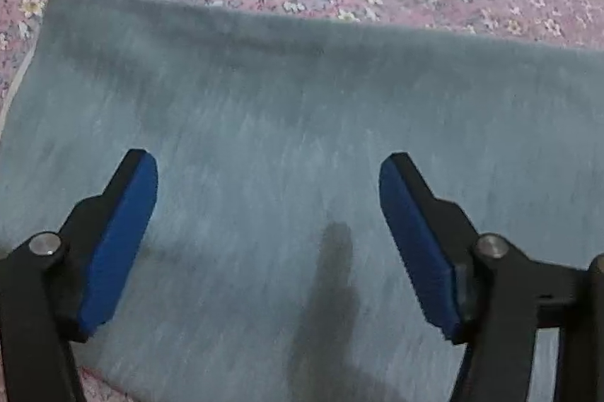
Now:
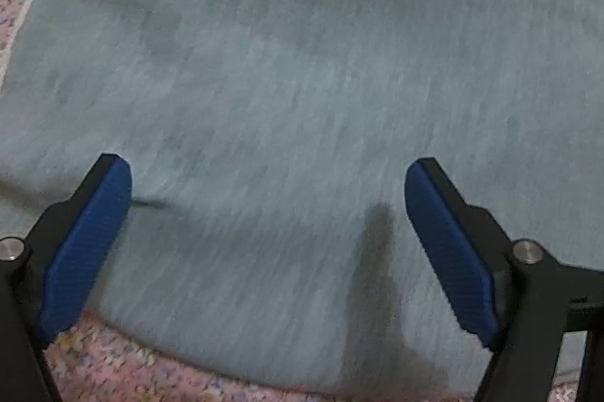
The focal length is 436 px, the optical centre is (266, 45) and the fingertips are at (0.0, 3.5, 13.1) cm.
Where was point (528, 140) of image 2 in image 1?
[507, 213]
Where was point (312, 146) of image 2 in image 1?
[302, 224]
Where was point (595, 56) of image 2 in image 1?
[576, 125]
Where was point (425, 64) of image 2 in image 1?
[411, 141]
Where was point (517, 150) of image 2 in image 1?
[495, 223]
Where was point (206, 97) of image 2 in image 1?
[200, 175]
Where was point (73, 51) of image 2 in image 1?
[68, 122]
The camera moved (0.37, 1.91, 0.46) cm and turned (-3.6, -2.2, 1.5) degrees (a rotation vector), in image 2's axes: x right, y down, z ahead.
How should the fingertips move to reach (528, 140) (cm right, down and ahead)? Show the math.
In image 1: (507, 213)
Lens distortion: too large to triangulate
Depth by eye ≈ 14.3 cm
Right of the camera ≈ 10.1 cm
Down from the camera ≈ 3.6 cm
Offset = (right, down, depth) − fingertips = (10.1, 3.6, 14.3) − (0.0, 3.5, 13.1) = (10.1, 0.1, 1.2) cm
Is that point where the fingertips would close? no
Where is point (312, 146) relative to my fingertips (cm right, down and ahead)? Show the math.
In image 1: (302, 224)
Lens distortion: too large to triangulate
Depth by eye ≈ 13.7 cm
Right of the camera = (x − centre x) × depth / focal length = (312 − 266) × 13.7 / 436 = 1.4 cm
Down from the camera = (y − centre y) × depth / focal length = (146 − 45) × 13.7 / 436 = 3.2 cm
Offset = (right, down, depth) − fingertips = (1.4, 3.2, 13.7) − (0.0, 3.5, 13.1) = (1.4, -0.3, 0.6) cm
Is that point where the fingertips would close? maybe
